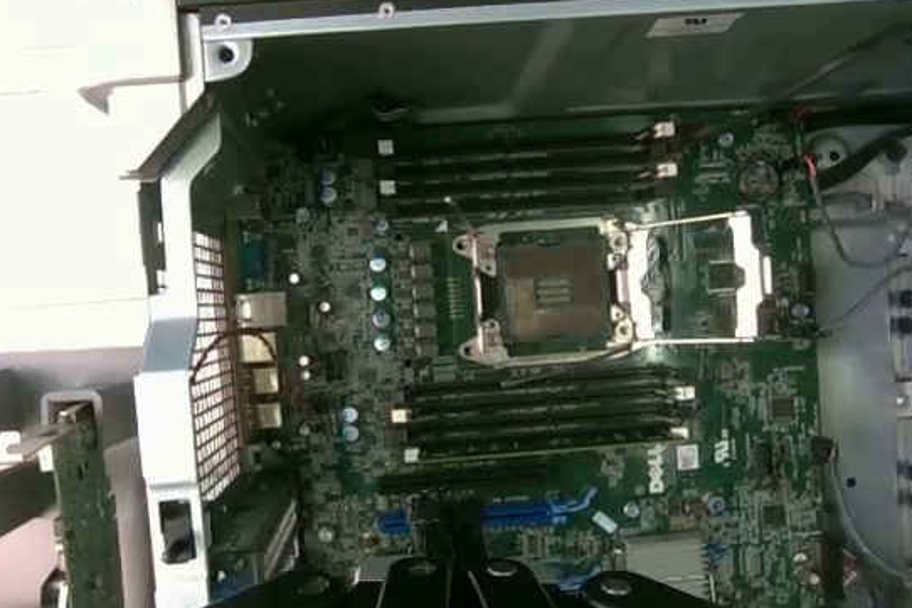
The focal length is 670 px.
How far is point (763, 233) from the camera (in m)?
0.355
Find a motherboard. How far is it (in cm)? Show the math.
Pixel: (549, 322)
Edges: (515, 124), (532, 561)
Size in pixels = sqrt((532 - 515)^2 + (561 - 124)^2) = 437 px
Physical size ≈ 23.4 cm
Distance from the camera = focal length * physical size / size in pixels = 670 * 23.4 / 437 = 35.9 cm
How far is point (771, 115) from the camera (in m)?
0.353
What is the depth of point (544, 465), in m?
0.353
